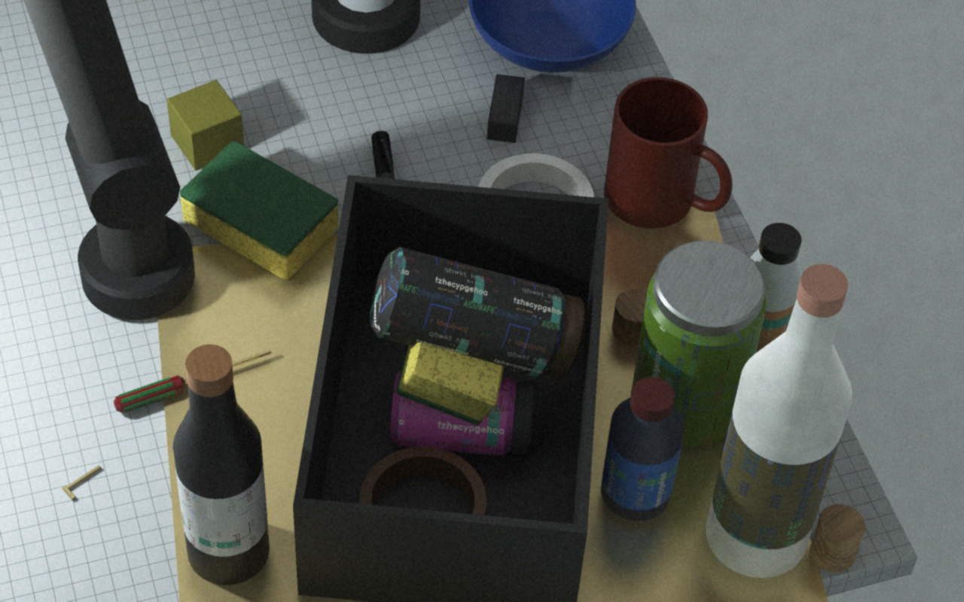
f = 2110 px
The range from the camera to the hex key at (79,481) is 1.57 meters.
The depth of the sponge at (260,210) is 1.70 meters.
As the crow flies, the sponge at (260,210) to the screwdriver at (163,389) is 0.18 meters.
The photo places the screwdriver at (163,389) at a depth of 1.61 meters.
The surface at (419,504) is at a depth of 1.57 meters.
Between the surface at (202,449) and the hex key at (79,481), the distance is 0.21 meters.
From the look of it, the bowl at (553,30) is 1.88 meters from the camera.
